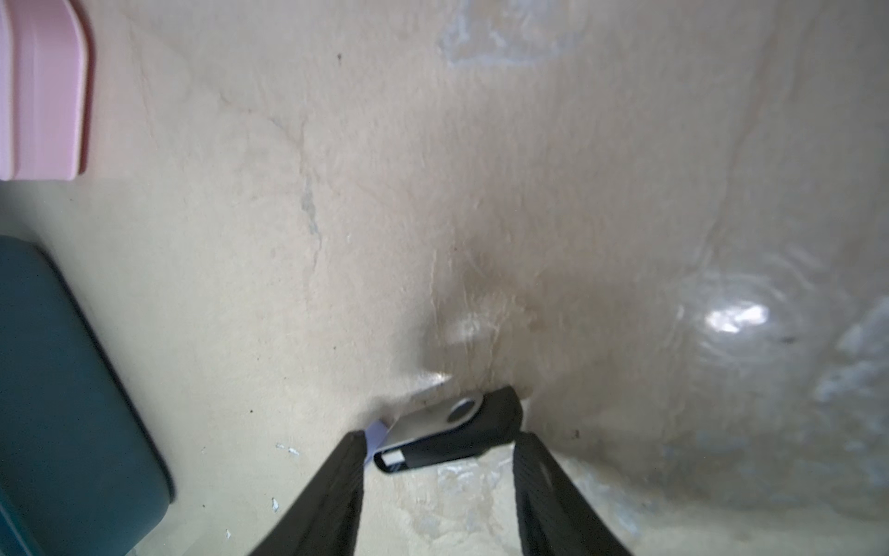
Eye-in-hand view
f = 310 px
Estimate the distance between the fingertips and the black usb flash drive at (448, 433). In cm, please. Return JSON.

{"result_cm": 0.6}

